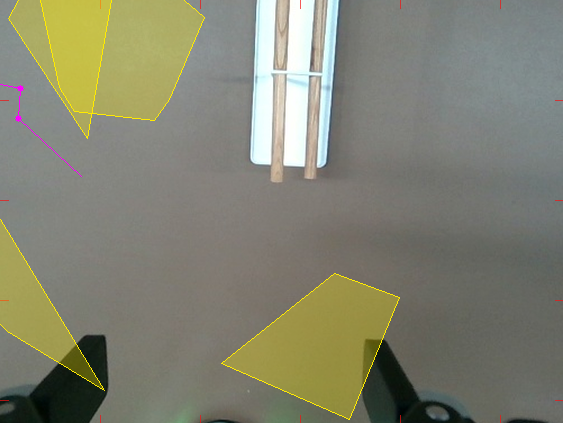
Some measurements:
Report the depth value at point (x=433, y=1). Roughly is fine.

22 inches.

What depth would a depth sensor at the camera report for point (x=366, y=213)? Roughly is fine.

25 inches.

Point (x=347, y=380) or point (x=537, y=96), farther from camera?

Point (x=347, y=380).

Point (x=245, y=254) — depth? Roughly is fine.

26 inches.

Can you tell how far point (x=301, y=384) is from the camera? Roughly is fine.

28 inches.

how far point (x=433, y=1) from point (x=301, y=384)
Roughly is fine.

23 inches.

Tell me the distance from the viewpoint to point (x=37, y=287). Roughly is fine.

26 inches.

